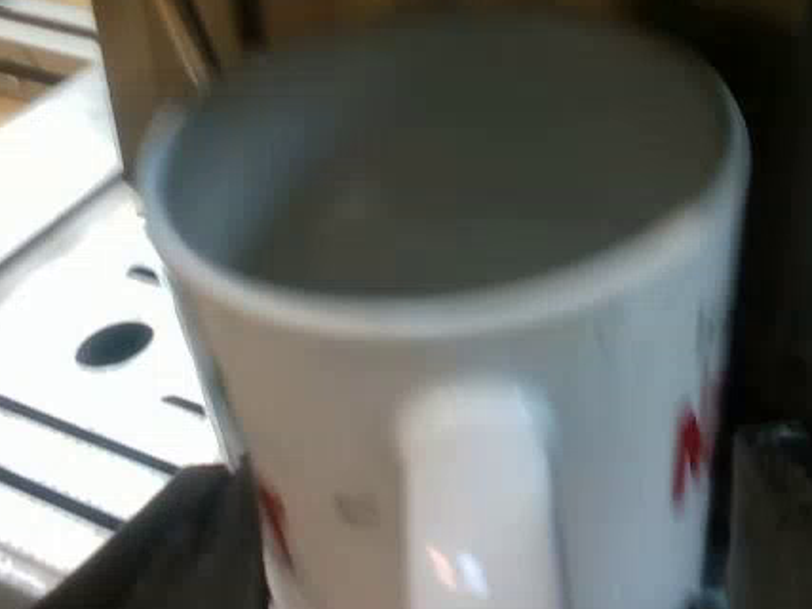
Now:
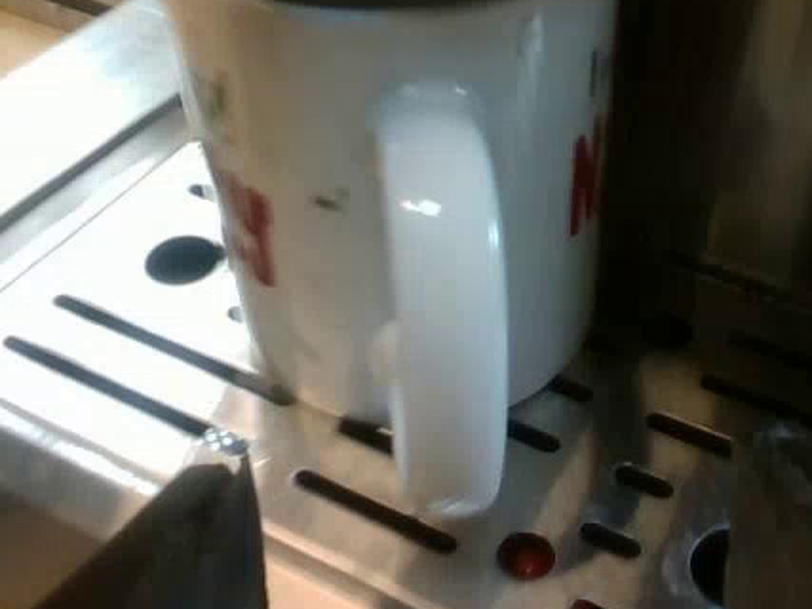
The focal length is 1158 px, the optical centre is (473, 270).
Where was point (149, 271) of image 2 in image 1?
[80, 358]
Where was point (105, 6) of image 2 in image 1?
[61, 76]
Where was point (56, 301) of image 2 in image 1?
out of view
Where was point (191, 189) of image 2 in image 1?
[132, 270]
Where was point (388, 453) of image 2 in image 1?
hidden
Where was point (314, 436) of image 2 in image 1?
hidden
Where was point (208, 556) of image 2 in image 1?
on the gripper
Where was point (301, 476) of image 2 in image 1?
hidden
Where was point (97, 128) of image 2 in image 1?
[37, 208]
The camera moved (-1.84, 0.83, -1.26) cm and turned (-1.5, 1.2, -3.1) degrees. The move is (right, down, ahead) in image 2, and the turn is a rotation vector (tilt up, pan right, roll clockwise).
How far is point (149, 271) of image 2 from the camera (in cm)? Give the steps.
Same point in image 1: (80, 358)
Lens distortion: small
Without the rotation = (80, 358) rotated by (1.5, -1.2, 3.1) degrees = (50, 306)
Parallax in x = 50 - 149 = -99 px
Pixels from centre = 50 - 473 = -423 px
Depth = (focal length × move right - pixels from centre × move ahead) / parallax = (1158 × (-1.84) - (-423) × (-1.26)) / (-99) = (-2130.72 - 532.98) / (-99) = -2663.7 / (-99) = 26.9 cm
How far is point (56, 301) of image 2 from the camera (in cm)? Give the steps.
Same point in image 1: out of view, so can't triangulate
Depth by eye ≈ 26.8 cm
